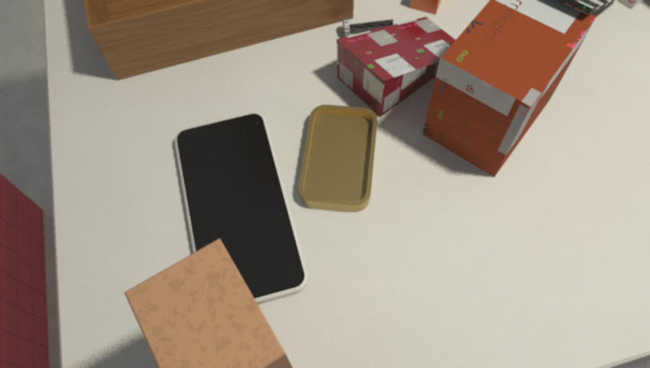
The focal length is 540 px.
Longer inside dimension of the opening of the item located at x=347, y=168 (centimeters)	8 cm
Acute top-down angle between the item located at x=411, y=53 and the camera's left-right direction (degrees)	40 deg
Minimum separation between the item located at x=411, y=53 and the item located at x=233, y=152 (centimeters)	7 cm
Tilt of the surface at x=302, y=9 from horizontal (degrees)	90 deg
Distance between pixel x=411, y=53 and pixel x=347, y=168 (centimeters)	11 cm
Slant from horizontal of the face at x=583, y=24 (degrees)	1 deg
